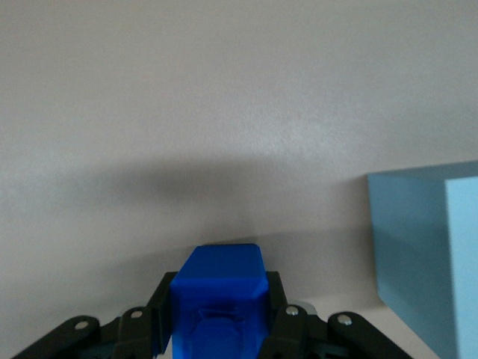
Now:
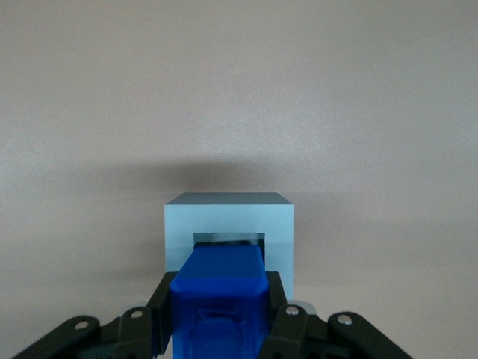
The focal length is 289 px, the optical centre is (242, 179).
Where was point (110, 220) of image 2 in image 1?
[270, 226]
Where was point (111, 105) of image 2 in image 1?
[255, 70]
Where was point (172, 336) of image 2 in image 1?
on the gripper
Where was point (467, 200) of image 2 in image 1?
out of view
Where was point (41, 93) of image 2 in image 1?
[160, 65]
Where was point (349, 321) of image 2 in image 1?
on the gripper
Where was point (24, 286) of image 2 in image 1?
hidden
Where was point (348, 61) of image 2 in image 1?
out of view
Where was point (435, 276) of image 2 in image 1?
out of view
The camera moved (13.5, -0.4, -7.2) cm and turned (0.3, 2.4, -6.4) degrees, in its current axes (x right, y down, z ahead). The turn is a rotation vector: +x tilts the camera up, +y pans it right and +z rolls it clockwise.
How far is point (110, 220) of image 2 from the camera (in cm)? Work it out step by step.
Match in image 1: (270, 226)
Lens distortion: small
Without the rotation = (270, 226) rotated by (-0.3, -2.4, 6.4) degrees = (252, 230)
Parallax in x = 252 − 110 = 142 px
Pixels from centre = 252 − 242 = 10 px
Depth = (focal length × move right − pixels from centre × move ahead) ÷ parallax = (289 × 13.5 − 10 × (-7.2)) ÷ 142 = (3901.5 − (-72)) ÷ 142 = 3973.5 ÷ 142 = 28.0 cm
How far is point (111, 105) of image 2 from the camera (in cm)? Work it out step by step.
Match in image 1: (255, 70)
Lens distortion: small
Without the rotation = (255, 70) rotated by (-0.3, -2.4, 6.4) degrees = (255, 73)
Parallax in x = 255 − 111 = 144 px
Pixels from centre = 255 − 242 = 13 px
Depth = (focal length × move right − pixels from centre × move ahead) ÷ parallax = (289 × 13.5 − 13 × (-7.2)) ÷ 144 = (3901.5 − (-93.6)) ÷ 144 = 3995.1 ÷ 144 = 27.7 cm
